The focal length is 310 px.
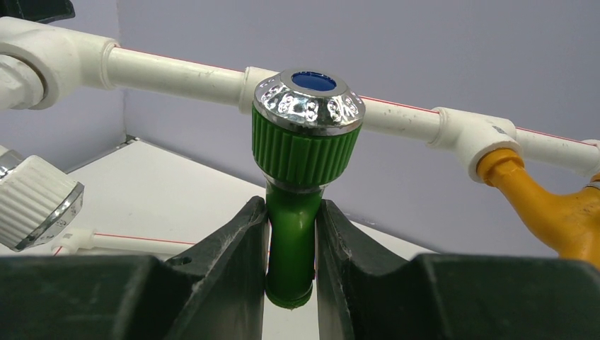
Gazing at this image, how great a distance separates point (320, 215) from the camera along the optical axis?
0.118 meters

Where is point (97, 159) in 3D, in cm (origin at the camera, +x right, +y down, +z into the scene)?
(-50.9, -2.2, 76.8)

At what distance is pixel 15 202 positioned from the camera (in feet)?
0.401

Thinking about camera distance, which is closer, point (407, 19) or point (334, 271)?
point (334, 271)

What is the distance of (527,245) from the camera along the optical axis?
2.154 ft

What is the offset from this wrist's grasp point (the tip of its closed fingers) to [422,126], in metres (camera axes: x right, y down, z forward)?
(0.095, -0.049, 0.077)

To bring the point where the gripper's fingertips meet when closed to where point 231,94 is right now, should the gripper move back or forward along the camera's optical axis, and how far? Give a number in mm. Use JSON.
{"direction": "forward", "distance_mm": 53}

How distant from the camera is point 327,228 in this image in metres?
0.104

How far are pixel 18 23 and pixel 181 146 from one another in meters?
0.664

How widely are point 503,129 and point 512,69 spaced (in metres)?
0.409

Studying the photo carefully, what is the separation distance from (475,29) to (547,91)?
16.7 cm

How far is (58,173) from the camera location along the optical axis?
14.0 cm

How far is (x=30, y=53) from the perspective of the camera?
158 mm

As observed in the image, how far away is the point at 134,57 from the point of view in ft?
0.632

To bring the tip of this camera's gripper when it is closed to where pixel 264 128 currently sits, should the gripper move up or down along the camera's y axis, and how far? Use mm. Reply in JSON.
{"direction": "up", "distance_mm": 31}

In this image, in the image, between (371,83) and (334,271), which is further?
(371,83)

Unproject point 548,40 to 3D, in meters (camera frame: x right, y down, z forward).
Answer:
(0.411, -0.209, 0.494)

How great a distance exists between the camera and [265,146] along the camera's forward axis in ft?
0.336

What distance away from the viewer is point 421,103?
0.599 meters

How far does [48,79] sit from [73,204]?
7.7cm

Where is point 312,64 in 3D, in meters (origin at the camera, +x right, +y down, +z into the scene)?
(0.031, -0.215, 0.629)

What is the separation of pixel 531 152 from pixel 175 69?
27.2 centimetres

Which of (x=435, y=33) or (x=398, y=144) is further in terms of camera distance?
(x=398, y=144)

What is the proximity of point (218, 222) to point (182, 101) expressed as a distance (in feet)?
1.084

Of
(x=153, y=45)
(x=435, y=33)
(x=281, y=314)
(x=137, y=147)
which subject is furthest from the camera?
(x=137, y=147)

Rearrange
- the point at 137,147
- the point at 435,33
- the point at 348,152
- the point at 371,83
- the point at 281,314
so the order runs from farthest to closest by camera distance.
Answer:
the point at 137,147
the point at 371,83
the point at 435,33
the point at 281,314
the point at 348,152

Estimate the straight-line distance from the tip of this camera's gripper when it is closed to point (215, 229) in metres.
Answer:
0.507
